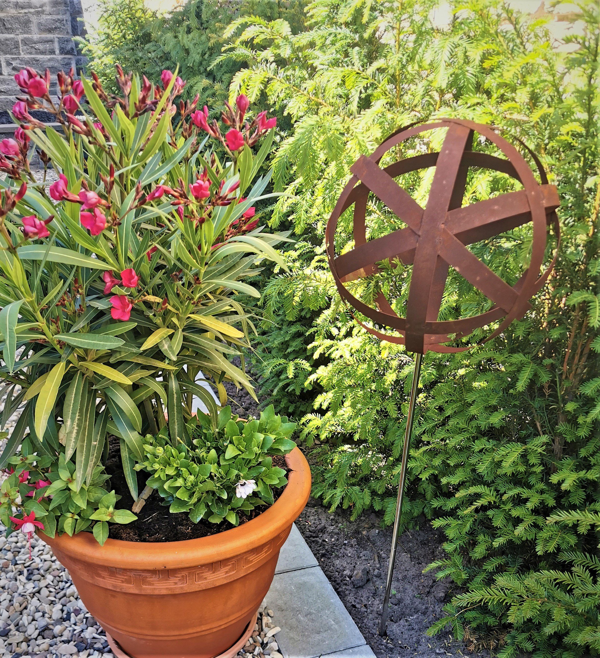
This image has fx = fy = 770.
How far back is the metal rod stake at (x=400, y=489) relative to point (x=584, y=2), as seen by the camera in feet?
Approximately 1.0 ft

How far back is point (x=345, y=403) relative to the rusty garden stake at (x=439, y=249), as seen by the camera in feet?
Approximately 2.3 ft

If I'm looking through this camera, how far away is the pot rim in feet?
Approximately 4.6 ft

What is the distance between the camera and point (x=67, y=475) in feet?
Approximately 4.7 ft

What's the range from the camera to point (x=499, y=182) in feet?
Approximately 5.0 ft

